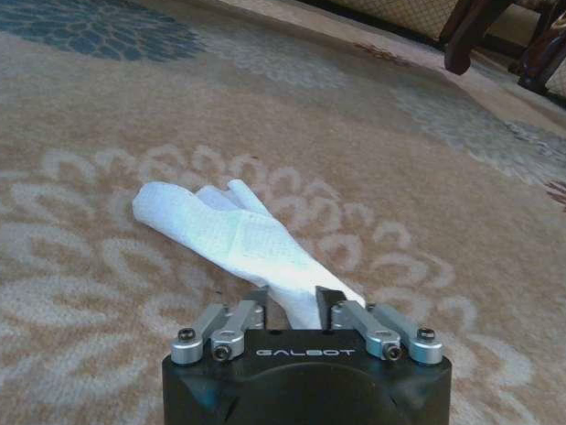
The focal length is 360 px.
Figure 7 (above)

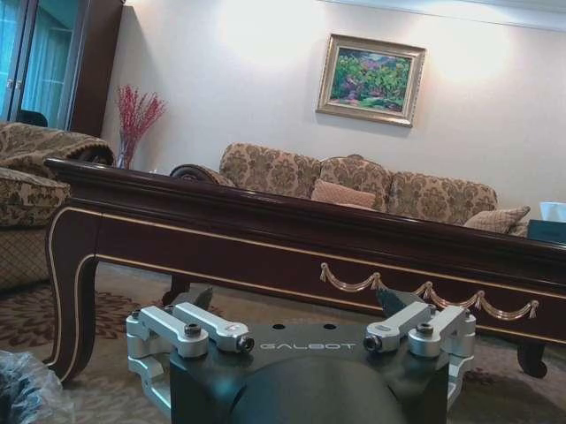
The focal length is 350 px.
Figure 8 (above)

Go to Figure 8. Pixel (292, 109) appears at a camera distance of 291.7 cm.
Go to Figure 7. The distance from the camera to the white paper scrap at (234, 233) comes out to 26.4 cm.
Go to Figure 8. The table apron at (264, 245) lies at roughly 74.5 cm from the camera.
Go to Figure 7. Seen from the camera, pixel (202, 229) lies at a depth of 26.3 cm.
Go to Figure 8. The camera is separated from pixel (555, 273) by 70.5 cm.
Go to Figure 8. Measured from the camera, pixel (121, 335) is 111.9 cm away.
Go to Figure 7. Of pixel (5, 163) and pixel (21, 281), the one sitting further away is pixel (5, 163).
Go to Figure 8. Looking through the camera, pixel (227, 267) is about 75.4 cm away.
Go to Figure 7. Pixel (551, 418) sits 25.1 cm from the camera.
